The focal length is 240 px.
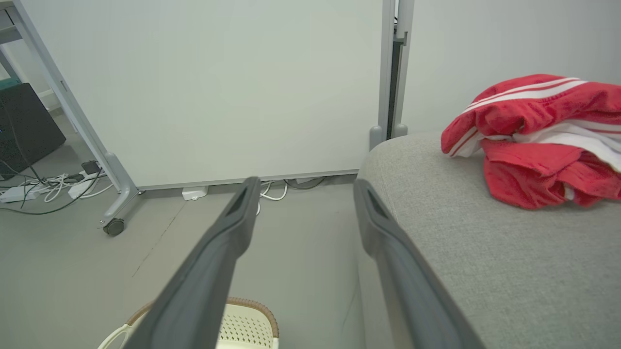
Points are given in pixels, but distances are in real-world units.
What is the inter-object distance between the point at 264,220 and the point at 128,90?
23.07 inches

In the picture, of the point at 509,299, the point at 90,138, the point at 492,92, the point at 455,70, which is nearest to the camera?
the point at 509,299

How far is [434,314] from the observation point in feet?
0.18

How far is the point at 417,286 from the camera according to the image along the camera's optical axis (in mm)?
62

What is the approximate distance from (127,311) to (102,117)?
611 mm

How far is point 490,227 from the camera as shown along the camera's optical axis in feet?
0.80

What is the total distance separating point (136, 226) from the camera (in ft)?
2.81

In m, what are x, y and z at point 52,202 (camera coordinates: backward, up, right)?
(-1.062, -0.141, -1.211)

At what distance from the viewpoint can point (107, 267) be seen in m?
0.72

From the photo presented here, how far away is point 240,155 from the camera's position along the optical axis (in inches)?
32.90

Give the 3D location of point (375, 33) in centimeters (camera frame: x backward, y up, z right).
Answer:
(-60.4, 35.8, 17.2)

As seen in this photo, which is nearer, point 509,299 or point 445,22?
point 509,299

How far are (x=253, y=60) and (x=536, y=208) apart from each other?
667 mm

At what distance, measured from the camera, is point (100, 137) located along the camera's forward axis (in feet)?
2.65

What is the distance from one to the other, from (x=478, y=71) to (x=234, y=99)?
700mm

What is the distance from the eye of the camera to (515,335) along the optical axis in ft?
0.56

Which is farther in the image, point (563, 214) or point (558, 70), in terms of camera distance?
point (558, 70)

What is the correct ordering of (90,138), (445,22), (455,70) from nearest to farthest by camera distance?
1. (445,22)
2. (455,70)
3. (90,138)

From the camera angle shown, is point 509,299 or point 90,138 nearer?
point 509,299

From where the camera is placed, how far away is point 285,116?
0.74 meters

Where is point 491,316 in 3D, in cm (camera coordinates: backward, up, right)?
(-18.5, -11.7, 14.9)

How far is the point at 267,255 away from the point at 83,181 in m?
1.14

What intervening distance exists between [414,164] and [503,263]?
0.19 m
